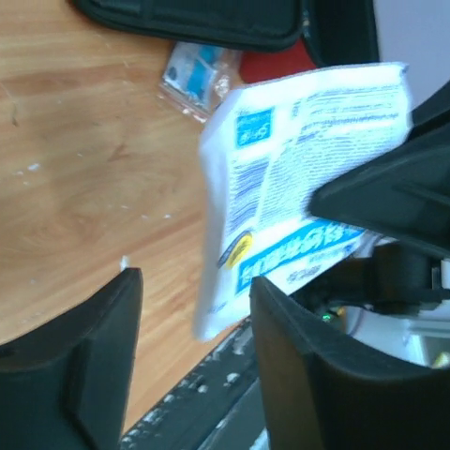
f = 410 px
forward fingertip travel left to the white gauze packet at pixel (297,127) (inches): 1.3
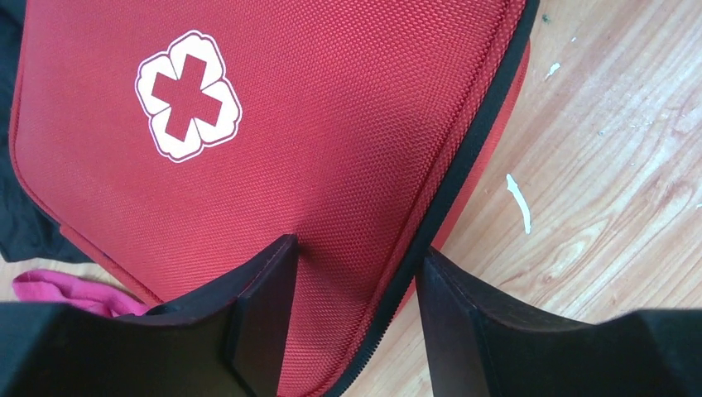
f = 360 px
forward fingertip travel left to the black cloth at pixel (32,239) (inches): 4.6
